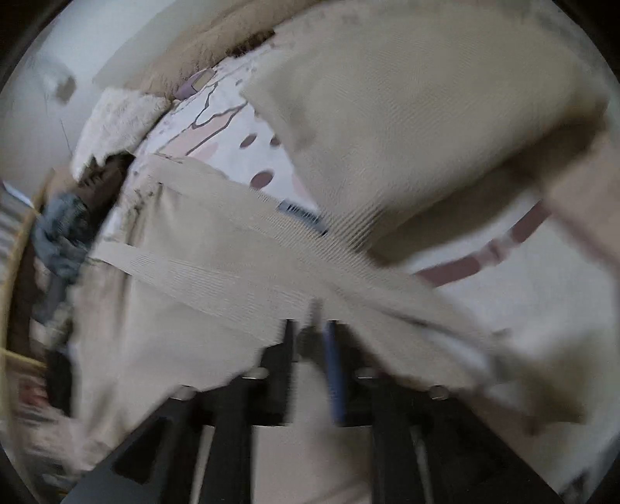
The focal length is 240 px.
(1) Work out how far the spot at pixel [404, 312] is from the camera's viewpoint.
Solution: In this image, the depth of the spot at pixel [404, 312] is roughly 12.0 cm.
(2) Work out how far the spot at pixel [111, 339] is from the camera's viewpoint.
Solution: In this image, the depth of the spot at pixel [111, 339] is roughly 24.8 cm.
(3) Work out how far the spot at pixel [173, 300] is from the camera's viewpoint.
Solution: In this image, the depth of the spot at pixel [173, 300] is roughly 20.6 cm.
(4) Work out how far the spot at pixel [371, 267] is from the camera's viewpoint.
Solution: In this image, the depth of the spot at pixel [371, 267] is roughly 13.8 cm.
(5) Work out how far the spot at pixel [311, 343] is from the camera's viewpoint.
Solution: In this image, the depth of the spot at pixel [311, 343] is roughly 13.8 cm.
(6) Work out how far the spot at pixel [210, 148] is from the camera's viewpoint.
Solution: In this image, the depth of the spot at pixel [210, 148] is roughly 30.0 cm.
